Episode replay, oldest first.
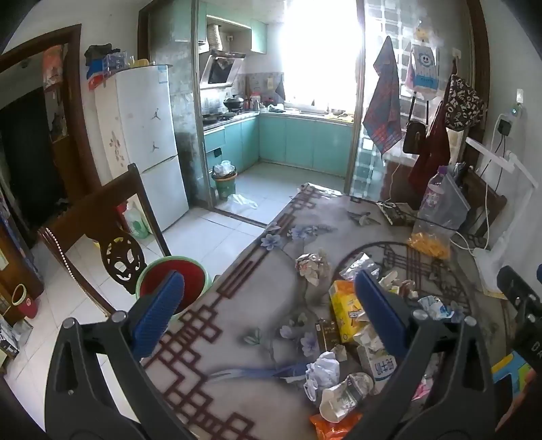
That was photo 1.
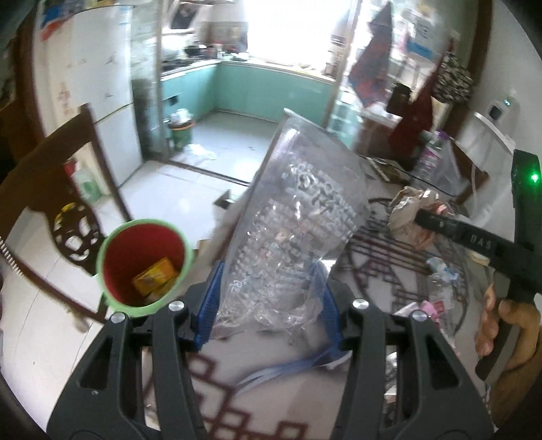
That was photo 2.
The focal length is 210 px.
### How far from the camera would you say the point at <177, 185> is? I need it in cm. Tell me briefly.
Roughly 151.1 cm from the viewpoint.

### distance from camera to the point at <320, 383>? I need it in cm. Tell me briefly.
About 21.8 cm from the camera.

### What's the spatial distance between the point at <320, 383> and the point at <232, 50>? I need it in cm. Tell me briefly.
It comes to 339.4 cm.

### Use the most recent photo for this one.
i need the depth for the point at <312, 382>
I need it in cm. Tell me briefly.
About 22.0 cm from the camera.

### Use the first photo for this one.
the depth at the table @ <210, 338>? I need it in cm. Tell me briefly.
Depth: 34.2 cm.

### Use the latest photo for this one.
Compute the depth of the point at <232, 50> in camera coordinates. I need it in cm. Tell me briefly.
The depth is 232.5 cm.

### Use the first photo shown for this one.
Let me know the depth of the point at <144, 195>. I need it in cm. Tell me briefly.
Estimated at 63.8 cm.

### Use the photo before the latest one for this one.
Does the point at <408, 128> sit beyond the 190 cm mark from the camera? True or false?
False.

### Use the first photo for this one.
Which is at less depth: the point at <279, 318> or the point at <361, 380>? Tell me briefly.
Closer: the point at <361, 380>

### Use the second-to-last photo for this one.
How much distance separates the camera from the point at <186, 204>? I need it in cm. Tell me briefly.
Approximately 197.1 cm.

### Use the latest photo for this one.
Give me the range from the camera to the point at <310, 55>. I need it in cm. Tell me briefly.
About 219.2 cm from the camera.

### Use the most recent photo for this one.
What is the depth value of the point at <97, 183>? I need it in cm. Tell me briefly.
Approximately 121.2 cm.

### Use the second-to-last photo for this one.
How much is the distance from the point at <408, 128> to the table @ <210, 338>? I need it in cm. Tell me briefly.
About 122.0 cm, straight-line.

